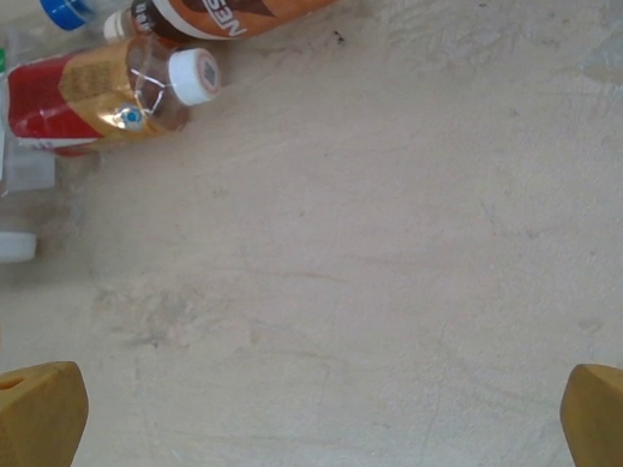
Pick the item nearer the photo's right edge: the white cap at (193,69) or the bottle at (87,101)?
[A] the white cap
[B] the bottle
[A]

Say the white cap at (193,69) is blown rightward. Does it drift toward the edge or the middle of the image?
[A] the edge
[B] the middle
[B]

